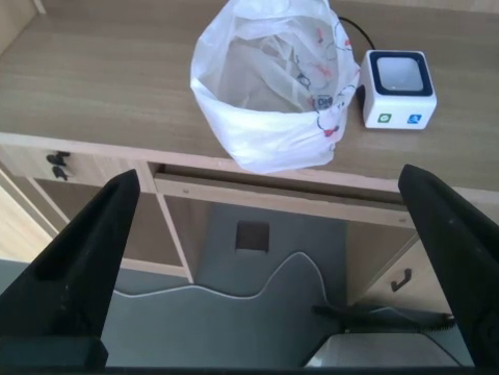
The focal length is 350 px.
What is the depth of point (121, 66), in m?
0.610
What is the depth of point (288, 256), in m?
1.153
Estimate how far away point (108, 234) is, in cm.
10.4
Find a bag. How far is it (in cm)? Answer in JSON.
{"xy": [273, 71], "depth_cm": 58.5}
